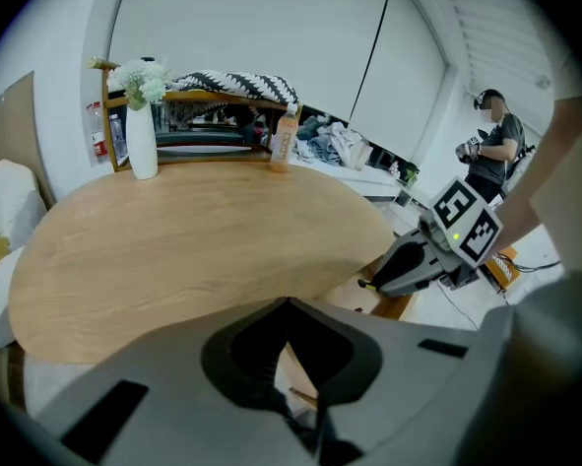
Input: what's the real distance the bottle at (286, 140) to the surface at (196, 177)
No need to be exact. Write numbers in words.
Output: twenty-nine centimetres
Input: please estimate depth for the surface at (201, 122)
No need to be exact. Write numbers in words.
Output: one hundred eight centimetres
Input: The bottle at (286, 140) is less than 32 centimetres from camera, true? Write 1 for yes and 0 for no.
Output: 0
Input: Distance from camera: which is greater, the surface at (253, 187) or the surface at (277, 161)?
Output: the surface at (277, 161)
Input: Estimate how far from the lens the surface at (393, 198) is. No need to be exact. Write numbers in words.
Output: two hundred thirteen centimetres
